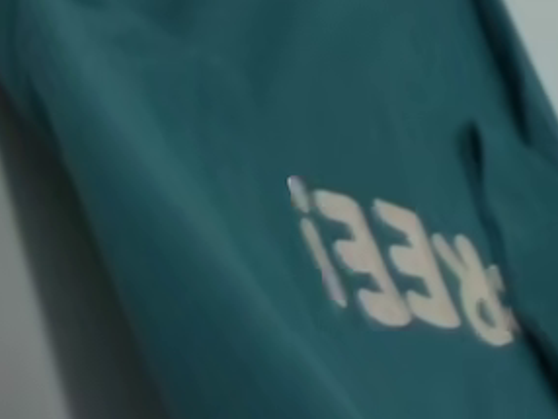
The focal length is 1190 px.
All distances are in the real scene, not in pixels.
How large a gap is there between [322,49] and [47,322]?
228 millimetres

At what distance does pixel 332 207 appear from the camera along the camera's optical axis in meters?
0.43

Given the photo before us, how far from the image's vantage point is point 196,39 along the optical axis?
0.41m

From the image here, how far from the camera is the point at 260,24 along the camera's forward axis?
1.488ft

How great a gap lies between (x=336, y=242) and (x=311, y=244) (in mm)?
17

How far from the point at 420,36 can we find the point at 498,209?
0.321ft

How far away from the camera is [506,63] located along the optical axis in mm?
645

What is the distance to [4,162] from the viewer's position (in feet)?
1.00

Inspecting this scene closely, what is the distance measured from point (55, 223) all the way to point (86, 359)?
3.9 centimetres

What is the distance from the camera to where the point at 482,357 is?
0.46 m

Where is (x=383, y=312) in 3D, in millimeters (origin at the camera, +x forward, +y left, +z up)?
(415, -36, -36)

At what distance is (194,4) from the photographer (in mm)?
423

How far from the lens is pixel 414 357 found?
16.34 inches

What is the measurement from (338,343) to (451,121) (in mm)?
199

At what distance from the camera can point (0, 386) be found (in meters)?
0.27

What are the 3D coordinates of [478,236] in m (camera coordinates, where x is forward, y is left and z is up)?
(0.511, -0.086, -0.012)

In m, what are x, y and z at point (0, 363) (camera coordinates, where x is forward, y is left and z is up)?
(0.270, 0.063, -0.035)

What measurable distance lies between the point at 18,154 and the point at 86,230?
27mm
